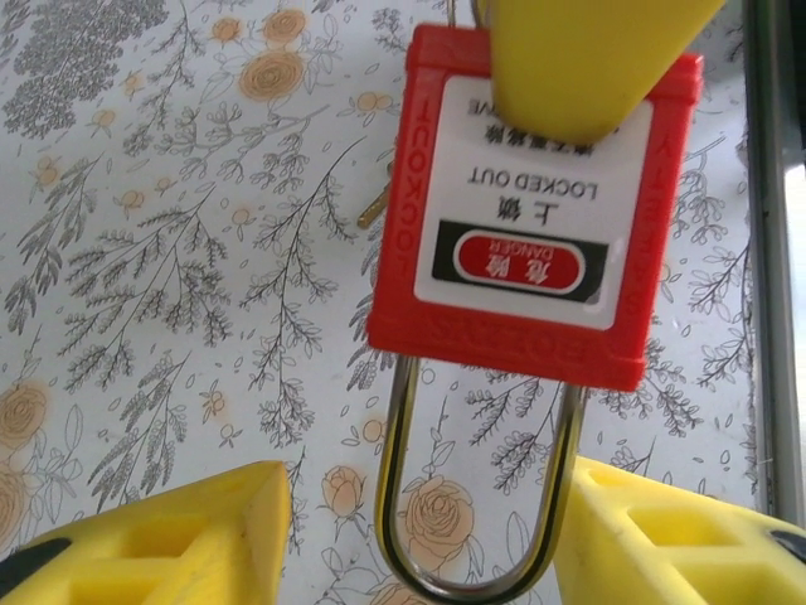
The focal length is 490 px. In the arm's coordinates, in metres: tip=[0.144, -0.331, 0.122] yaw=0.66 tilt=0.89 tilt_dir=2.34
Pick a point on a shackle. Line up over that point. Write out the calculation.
Shackle: at (399, 430)
Spot straight below the gripper: (416, 483)
Error right in the picture: about 0.001 m
Error up in the picture: about 0.006 m
Picture right, in the arm's axes = (cos(yaw), sin(yaw)) = (cos(0.66), sin(0.66)) = (0.790, 0.613)
Picture up, in the arm's axes = (-sin(yaw), cos(yaw)) = (-0.613, 0.790)
Move = error right * picture right + error up * picture up = 0.001 * (0.790, 0.613) + 0.006 * (-0.613, 0.790) = (-0.003, 0.005) m
Goal = tip + move = (0.144, -0.331) + (-0.003, 0.005) = (0.141, -0.326) m
Distance to move = sqrt((-0.003)^2 + 0.005^2) = 0.006 m
Lined up before the move (within 0.02 m)? 0.006 < 0.02, so yes
